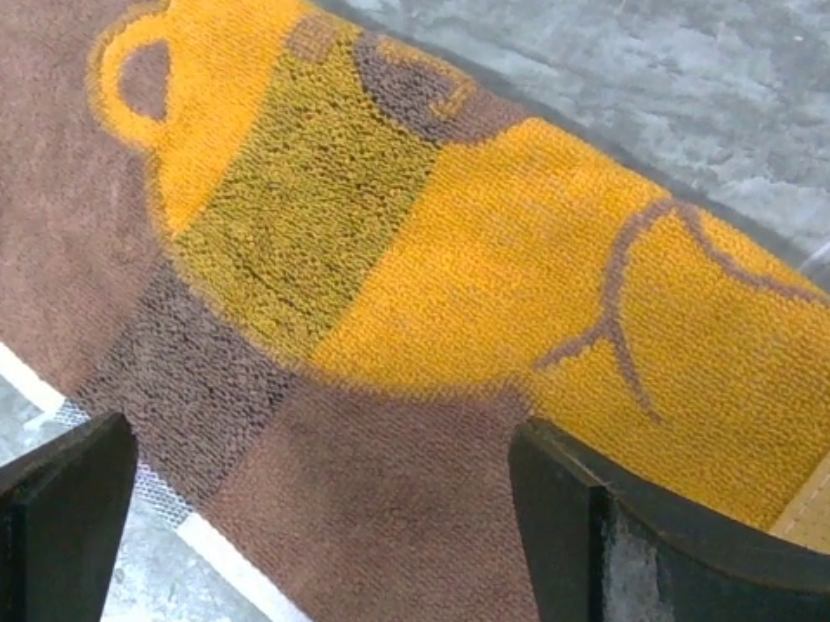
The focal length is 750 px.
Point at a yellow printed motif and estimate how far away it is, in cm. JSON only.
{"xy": [435, 255], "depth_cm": 18.0}
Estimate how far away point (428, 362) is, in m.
0.178
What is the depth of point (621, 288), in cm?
16.8
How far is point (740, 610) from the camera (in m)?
0.060
